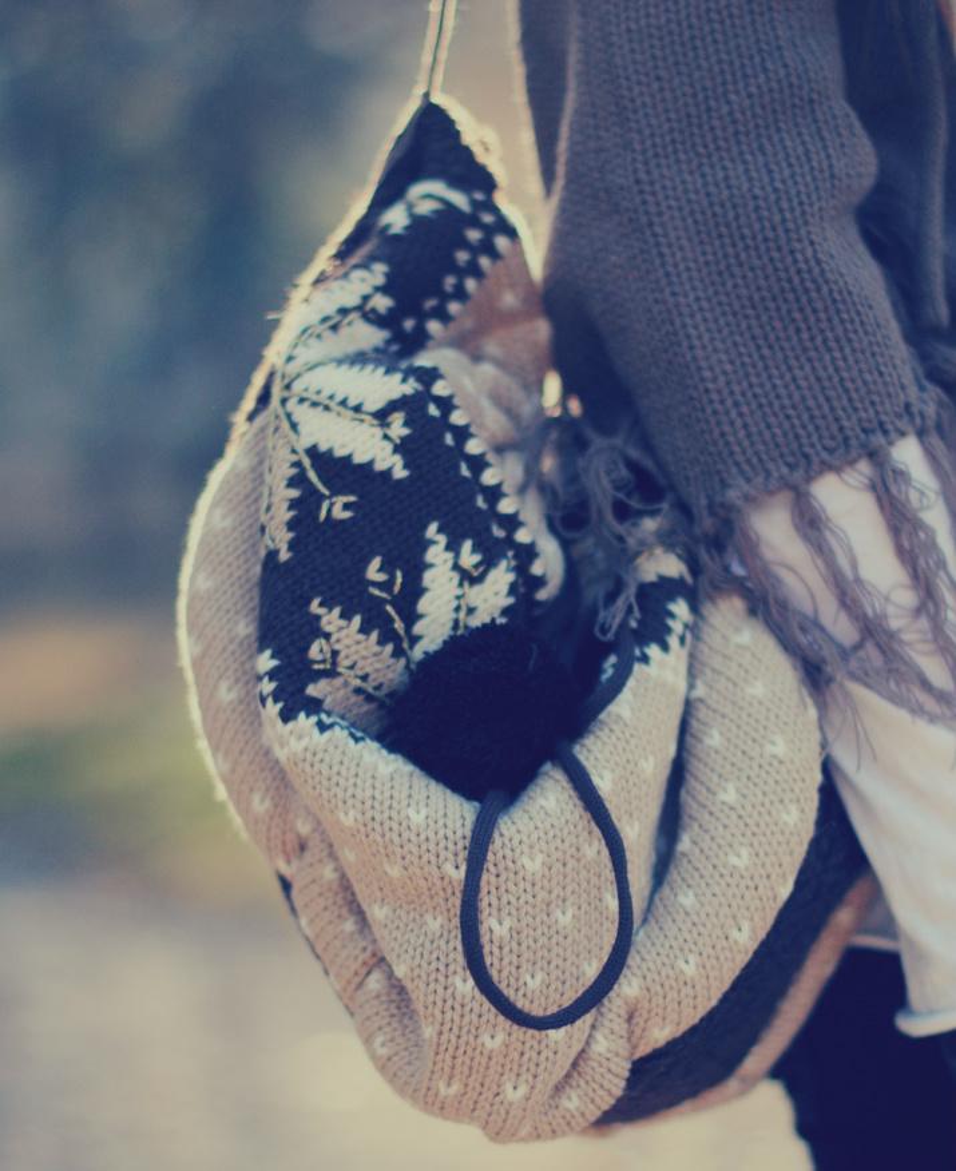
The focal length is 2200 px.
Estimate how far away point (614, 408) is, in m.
1.07
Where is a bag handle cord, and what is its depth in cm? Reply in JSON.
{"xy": [615, 856], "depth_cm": 94.4}
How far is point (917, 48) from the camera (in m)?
1.04
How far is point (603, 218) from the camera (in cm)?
101.8
